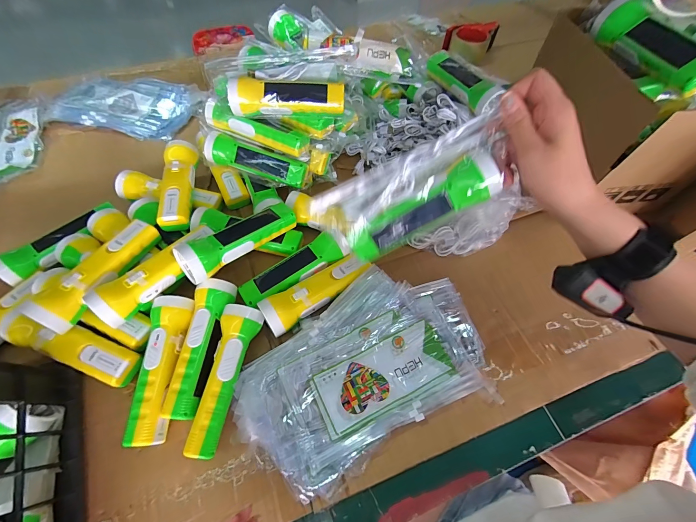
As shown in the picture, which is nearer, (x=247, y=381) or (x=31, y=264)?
(x=247, y=381)

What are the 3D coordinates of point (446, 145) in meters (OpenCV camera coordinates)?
(0.098, -0.115, 0.302)

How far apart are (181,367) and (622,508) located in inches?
17.95

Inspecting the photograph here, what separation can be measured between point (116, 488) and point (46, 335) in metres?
0.199

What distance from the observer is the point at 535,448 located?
14.55 inches

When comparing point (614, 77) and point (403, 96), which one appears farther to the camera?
point (403, 96)

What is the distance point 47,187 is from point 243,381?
21.68 inches

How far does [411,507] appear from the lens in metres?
0.337

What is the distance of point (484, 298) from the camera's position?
0.450 m

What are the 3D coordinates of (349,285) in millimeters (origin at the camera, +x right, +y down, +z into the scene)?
(2, 34, 428)

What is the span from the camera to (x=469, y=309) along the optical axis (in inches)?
18.06

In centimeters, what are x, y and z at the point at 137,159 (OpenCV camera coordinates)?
(-40.9, -19.7, 58.7)

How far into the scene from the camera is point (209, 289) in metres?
0.394

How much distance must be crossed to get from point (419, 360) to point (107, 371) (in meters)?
0.379

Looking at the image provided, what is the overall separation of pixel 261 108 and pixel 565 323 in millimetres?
542

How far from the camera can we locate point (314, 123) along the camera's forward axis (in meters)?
0.468

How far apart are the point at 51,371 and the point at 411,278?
491mm

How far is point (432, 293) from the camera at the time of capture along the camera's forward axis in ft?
1.456

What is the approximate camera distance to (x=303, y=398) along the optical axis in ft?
1.173

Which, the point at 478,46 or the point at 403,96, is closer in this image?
the point at 403,96

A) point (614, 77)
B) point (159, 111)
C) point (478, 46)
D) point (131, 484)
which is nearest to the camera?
point (131, 484)

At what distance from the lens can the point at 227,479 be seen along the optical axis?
0.339m

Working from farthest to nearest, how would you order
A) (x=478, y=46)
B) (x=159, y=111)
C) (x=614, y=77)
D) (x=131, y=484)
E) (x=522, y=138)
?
(x=478, y=46)
(x=159, y=111)
(x=614, y=77)
(x=131, y=484)
(x=522, y=138)
